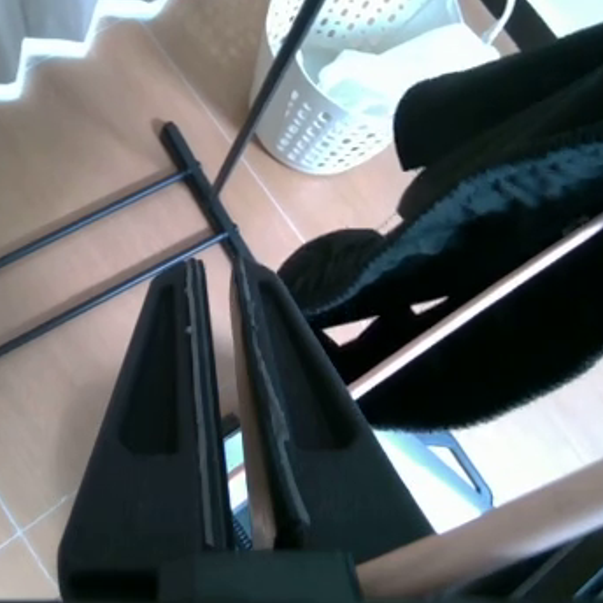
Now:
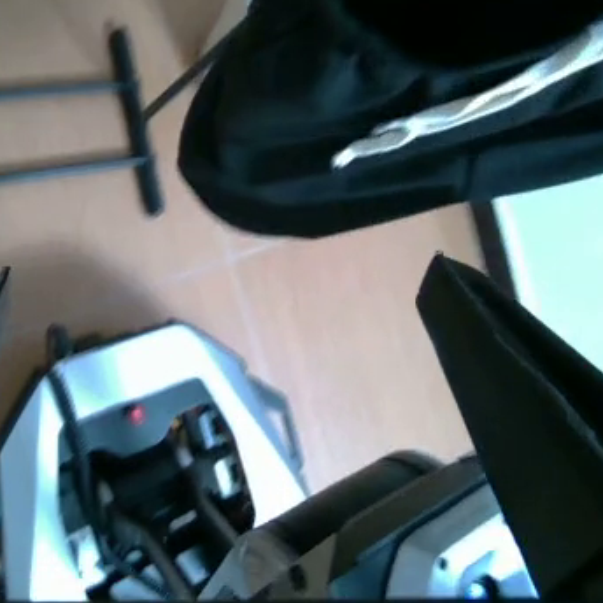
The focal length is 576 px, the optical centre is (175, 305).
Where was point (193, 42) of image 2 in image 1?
[239, 104]
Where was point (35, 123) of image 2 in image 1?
[118, 235]
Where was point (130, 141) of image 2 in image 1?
[208, 220]
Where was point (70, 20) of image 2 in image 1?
[121, 133]
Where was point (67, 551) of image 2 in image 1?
out of view
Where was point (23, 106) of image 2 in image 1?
[103, 224]
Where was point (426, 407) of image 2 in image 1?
out of view
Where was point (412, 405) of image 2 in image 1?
out of view
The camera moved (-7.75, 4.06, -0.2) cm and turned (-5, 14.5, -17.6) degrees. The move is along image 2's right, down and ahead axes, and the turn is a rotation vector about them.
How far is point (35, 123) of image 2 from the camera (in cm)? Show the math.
Match in image 1: (118, 235)
Lens distortion: small
Without the rotation = (118, 235) rotated by (5, -14.5, 17.6) degrees = (-2, 140)
Shift in x = -2 − 35 = -37 px
Pixels from centre = -2 − 175 = -177 px
Depth = (focal length × move right − pixels from centre × move ahead) / shift = (576 × (-7.75) − (-177) × (-0.2)) / (-37) = (-4464 − 35.4) / (-37) = -4499.4 / (-37) = 121.6 cm
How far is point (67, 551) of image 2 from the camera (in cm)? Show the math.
Match in image 1: out of view, so can't triangulate
Estimated depth ≈ 86.9 cm
